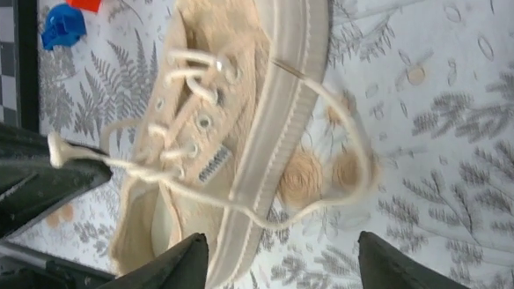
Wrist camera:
Prompt: Is the shoe at (219, 128) right of the gripper or left of it?
Response: left

Prompt: How much further along its pointing direction must the tool tip go to reach the level of the shoe at (219, 128) in millimeters?
Response: 84

